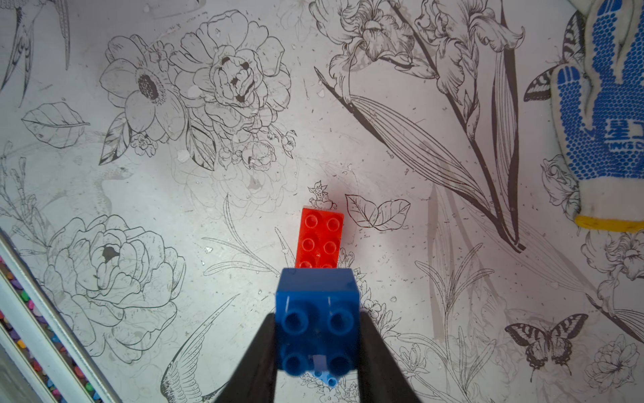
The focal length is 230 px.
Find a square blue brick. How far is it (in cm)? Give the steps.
Location: (318, 294)
Opposite edges: (276, 322), (358, 323)
Apparent size = √((358 - 276)² + (323 - 322)²) = 82 px
Actual size ≈ 3.0 cm
Depth = focal length × actual size / apparent size = 230 × 3.0 / 82 = 8.4 cm
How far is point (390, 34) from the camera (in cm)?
21.7
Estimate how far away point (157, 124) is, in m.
0.21
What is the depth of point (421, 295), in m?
0.23
